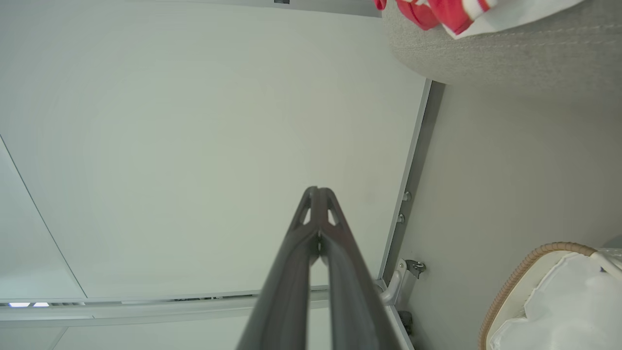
Input: Estimate the real-world distance between the clothing at 438,12 and the spot at 361,168. Tell me briefly.
Output: Estimated: 0.624 meters.
Input: which one is more distant the spot at 361,168 or the clothing at 438,12
Tell me briefly.
Output: The spot at 361,168 is farther.
Input: Who's farther from the camera here, the spot at 485,255 or the spot at 391,224? Tell me briefly.
Output: The spot at 391,224 is deeper.
Input: How far is the spot at 554,266 from me, looking through this camera? Tell me briefly.
Output: About 0.311 meters from the camera.
Input: i need the depth for the spot at 354,38
Tell me briefly.
Output: Roughly 0.599 meters.
Input: The spot at 511,32 or the spot at 225,27: which one is farther away from the camera? Tell me briefly.
Output: The spot at 225,27 is further.
